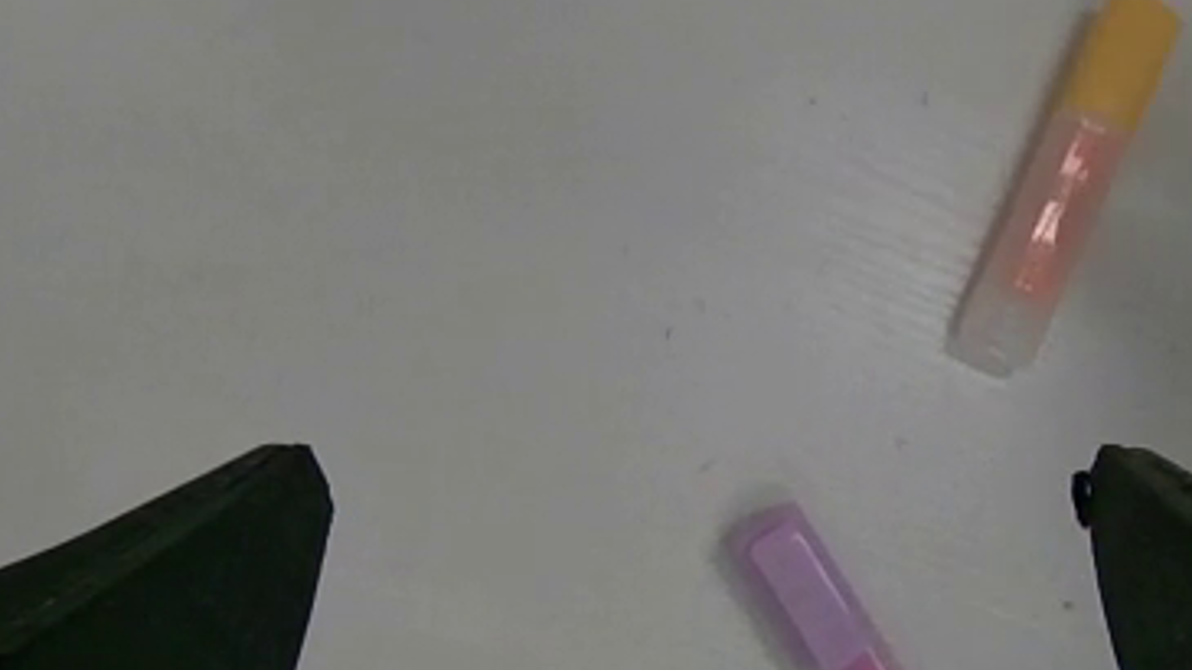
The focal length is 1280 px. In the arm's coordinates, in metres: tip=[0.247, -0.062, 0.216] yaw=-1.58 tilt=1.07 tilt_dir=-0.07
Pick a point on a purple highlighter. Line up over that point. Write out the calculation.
Purple highlighter: at (778, 550)
Spot straight below the gripper: (640, 526)
Gap right in the picture ≈ 0.037 m
Gap up in the picture ≈ -0.007 m
Picture right, in the arm's axes = (cos(yaw), sin(yaw)) = (cos(-1.58), sin(-1.58)) = (-0.009, -1.000)
Picture up, in the arm's axes = (-sin(yaw), cos(yaw)) = (1.000, -0.009)
Move = gap right * picture right + gap up * picture up = 0.037 * (-0.009, -1.000) + (-0.007) * (1.000, -0.009) = (-0.007, -0.037) m
New position = tip + move = (0.247, -0.062) + (-0.007, -0.037) = (0.240, -0.099) m
Distance to move = sqrt((-0.007)^2 + (-0.037)^2) = 0.038 m
Lined up to begin with (within 0.02 m)? 0.038 >= 0.02, so no
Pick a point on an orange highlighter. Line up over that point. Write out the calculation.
Orange highlighter: at (1111, 83)
Spot straight below the gripper: (640, 526)
Gap right in the picture ≈ 0.134 m
Gap up in the picture ≈ 0.126 m
Picture right, in the arm's axes = (cos(yaw), sin(yaw)) = (cos(-1.58), sin(-1.58)) = (-0.009, -1.000)
Picture up, in the arm's axes = (-sin(yaw), cos(yaw)) = (1.000, -0.009)
Move = gap right * picture right + gap up * picture up = 0.134 * (-0.009, -1.000) + 0.126 * (1.000, -0.009) = (0.125, -0.135) m
New position = tip + move = (0.247, -0.062) + (0.125, -0.135) = (0.372, -0.197) m
Distance to move = sqrt(0.125^2 + (-0.135)^2) = 0.184 m
Lined up to begin with (within 0.02 m)? 0.184 >= 0.02, so no
